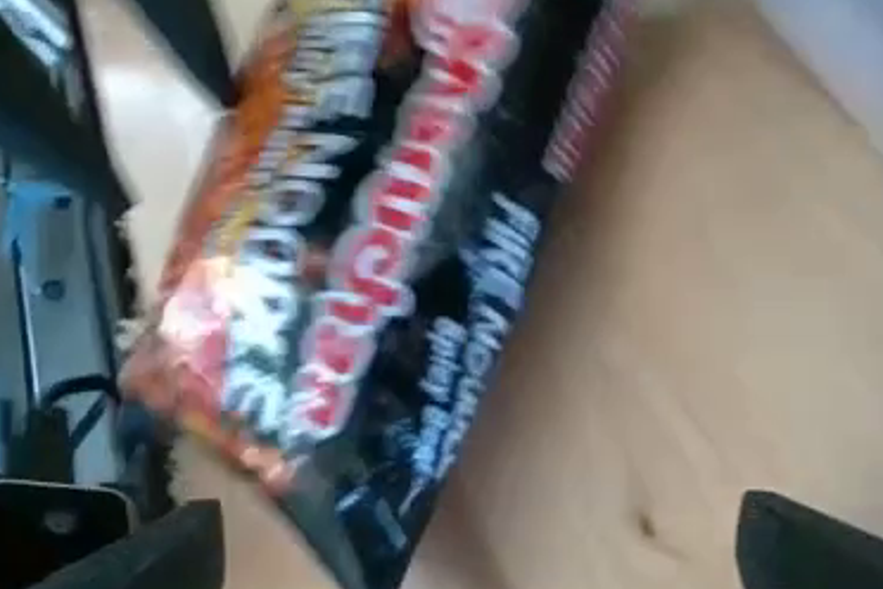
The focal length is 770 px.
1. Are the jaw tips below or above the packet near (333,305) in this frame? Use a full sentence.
In the frame, the jaw tips are below the packet near (333,305).
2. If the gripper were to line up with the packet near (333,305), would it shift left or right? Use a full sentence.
Compared with the jaws, the packet near (333,305) is off to the left.
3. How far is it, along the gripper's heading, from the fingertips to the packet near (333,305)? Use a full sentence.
Moving straight along its axis, the tool tip reaches the level of the packet near (333,305) after 1.9 in.
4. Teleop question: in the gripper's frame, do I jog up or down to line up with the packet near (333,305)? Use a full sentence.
In the gripper's own frame, the vertical direction toward the packet near (333,305) is up.
